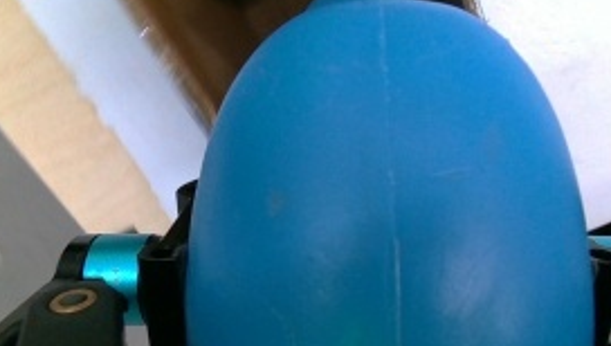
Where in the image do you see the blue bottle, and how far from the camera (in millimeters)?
[385,234], 64 millimeters

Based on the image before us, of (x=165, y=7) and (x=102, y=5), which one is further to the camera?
(x=102, y=5)

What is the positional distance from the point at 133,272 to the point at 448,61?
0.063m

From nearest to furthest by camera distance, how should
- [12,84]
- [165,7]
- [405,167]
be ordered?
[405,167] → [165,7] → [12,84]

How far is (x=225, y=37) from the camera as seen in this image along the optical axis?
9.86 inches

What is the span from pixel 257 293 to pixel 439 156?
0.103 feet

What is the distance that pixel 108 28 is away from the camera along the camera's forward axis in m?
0.321

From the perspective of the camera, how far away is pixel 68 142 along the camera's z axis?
1.159ft

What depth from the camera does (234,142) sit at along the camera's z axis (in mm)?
76

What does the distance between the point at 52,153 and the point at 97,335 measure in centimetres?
33.1

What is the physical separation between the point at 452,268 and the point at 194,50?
0.528 feet

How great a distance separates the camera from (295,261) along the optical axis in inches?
2.56

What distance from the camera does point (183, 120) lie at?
1.128ft

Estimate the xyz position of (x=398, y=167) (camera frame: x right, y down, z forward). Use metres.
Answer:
(0.013, -0.001, 0.067)

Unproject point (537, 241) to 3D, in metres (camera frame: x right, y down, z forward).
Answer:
(0.033, 0.010, 0.067)

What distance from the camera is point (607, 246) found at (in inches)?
3.47

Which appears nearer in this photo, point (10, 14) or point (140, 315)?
point (140, 315)

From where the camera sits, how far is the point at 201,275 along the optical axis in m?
0.073
